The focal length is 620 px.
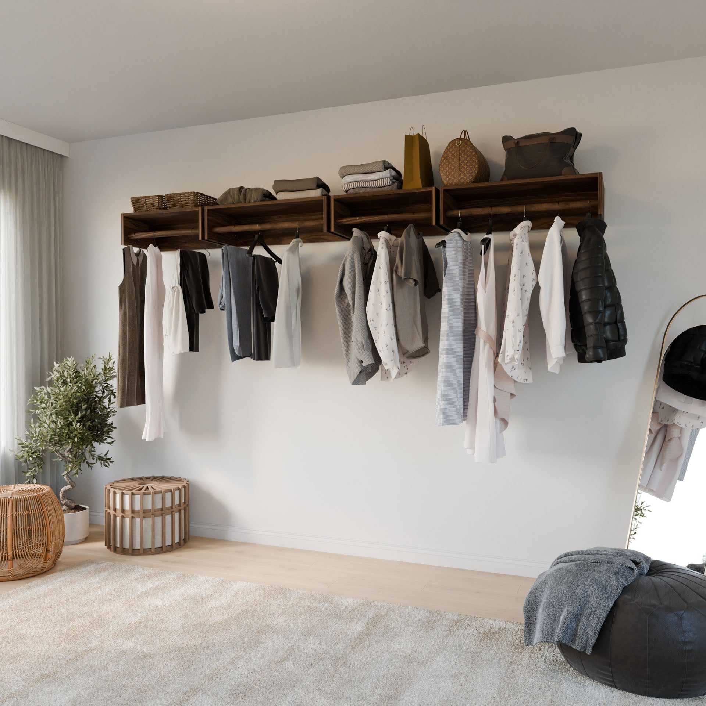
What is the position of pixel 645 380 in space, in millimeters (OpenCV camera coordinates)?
(1412, 134, 3012)

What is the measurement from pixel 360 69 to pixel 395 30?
41 centimetres

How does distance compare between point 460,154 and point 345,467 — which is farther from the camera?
point 345,467

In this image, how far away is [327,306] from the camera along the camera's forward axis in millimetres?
3564

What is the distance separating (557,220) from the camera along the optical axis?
2822mm

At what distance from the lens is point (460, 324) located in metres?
2.90

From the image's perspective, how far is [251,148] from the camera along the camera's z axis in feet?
12.2

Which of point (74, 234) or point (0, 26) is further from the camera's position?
point (74, 234)

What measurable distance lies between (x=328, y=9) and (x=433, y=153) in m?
1.05

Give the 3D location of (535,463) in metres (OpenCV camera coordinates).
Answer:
(0.93, 0.56, 3.20)

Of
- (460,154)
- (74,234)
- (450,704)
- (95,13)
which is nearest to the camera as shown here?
(450,704)

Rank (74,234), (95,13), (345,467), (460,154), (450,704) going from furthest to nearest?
(74,234), (345,467), (460,154), (95,13), (450,704)

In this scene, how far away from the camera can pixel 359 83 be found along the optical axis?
3229 mm

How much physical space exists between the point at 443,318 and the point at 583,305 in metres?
0.61

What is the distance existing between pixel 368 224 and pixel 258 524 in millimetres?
1880

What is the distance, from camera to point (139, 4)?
2.49 meters

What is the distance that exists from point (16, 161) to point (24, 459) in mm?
1836

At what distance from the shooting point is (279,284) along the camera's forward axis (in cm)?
336

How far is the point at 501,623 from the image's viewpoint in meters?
2.61

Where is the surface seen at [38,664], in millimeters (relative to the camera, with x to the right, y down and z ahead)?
(-1131, 1121, 2250)

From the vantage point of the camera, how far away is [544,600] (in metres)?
2.18

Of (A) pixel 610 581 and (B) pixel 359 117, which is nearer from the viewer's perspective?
(A) pixel 610 581

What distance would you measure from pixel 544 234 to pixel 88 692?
8.98 ft
